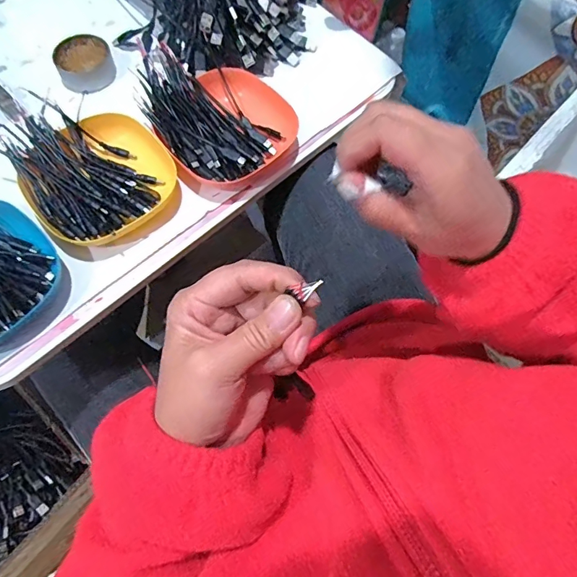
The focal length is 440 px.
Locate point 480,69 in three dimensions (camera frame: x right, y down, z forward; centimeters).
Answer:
(32.8, -37.4, 75.5)

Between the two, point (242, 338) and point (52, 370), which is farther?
point (52, 370)

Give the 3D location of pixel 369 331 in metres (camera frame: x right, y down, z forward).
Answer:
(0.084, 0.045, 0.456)

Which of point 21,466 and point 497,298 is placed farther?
point 21,466

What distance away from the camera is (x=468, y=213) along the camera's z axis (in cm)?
24.8

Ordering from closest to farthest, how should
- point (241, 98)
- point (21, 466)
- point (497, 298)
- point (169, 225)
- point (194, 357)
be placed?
point (194, 357)
point (497, 298)
point (169, 225)
point (241, 98)
point (21, 466)

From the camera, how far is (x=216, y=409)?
0.726 ft

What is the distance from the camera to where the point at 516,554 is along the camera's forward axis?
19.1 cm

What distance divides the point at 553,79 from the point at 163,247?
649 mm

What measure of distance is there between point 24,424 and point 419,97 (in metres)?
0.909

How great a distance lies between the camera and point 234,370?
22.2 cm

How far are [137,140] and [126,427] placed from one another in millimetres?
340

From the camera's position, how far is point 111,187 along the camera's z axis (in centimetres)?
44.0

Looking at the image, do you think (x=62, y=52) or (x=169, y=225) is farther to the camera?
(x=62, y=52)

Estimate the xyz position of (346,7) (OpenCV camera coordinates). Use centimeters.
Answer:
(12.0, -58.8, 92.1)

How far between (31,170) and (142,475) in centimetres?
34.1

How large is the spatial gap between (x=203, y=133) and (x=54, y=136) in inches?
5.91

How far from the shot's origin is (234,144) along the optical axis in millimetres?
457

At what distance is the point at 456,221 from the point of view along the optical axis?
0.824 feet

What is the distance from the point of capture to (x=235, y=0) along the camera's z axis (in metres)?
0.485

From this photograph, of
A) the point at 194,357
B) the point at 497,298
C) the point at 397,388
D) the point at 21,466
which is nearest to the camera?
the point at 194,357

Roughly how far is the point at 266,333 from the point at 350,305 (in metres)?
0.283

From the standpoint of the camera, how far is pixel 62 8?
559mm
